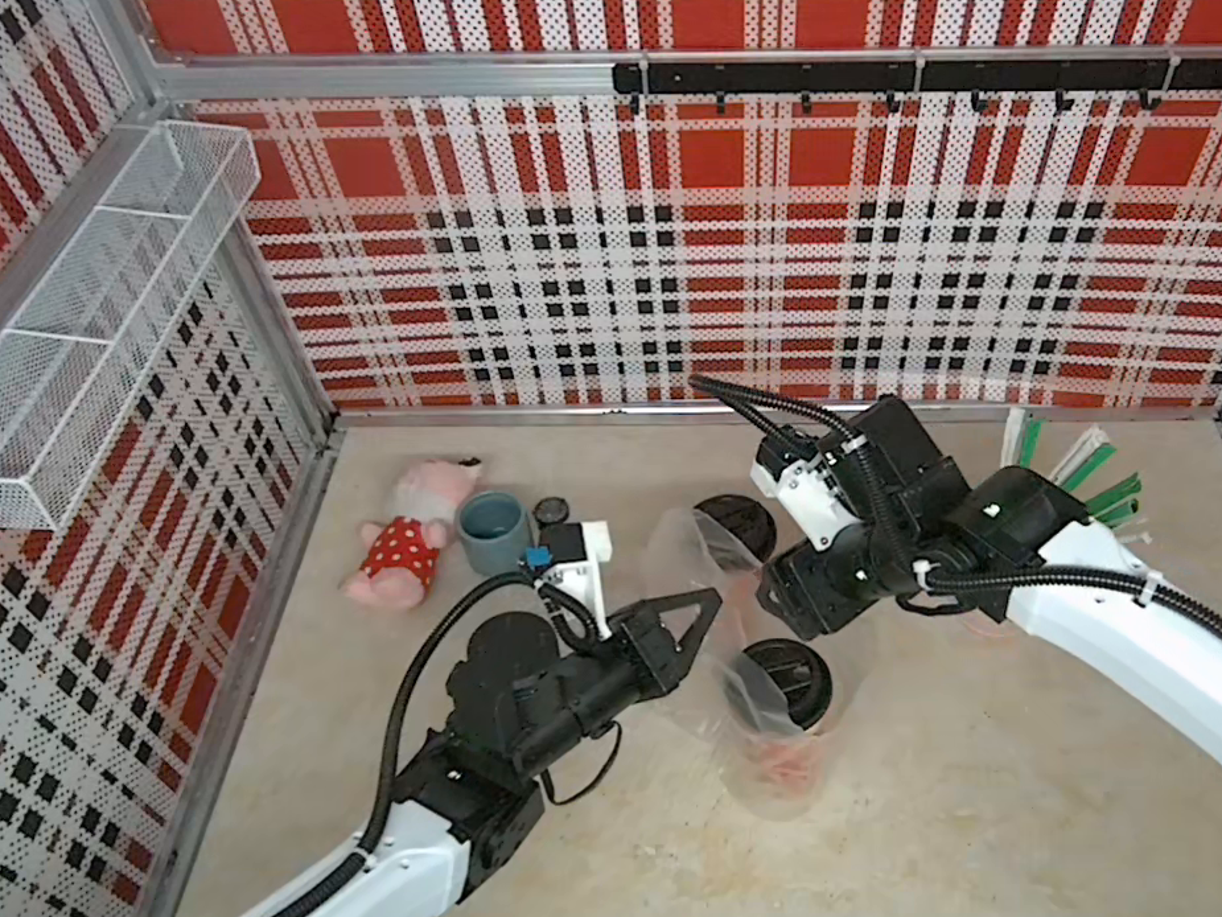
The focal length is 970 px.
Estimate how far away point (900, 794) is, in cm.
92.2
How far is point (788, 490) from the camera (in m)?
0.72
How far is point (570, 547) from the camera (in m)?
0.71
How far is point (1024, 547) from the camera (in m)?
0.54
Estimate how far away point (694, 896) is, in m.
0.86
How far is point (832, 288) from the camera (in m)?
1.16
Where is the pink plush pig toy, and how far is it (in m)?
(398, 566), 1.009 m
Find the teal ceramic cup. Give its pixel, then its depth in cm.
(489, 518), 105.7 cm
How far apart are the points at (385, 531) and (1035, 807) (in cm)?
72.5
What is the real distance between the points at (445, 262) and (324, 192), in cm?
14.4
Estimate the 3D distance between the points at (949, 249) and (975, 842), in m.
0.65
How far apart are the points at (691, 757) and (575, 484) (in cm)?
39.0
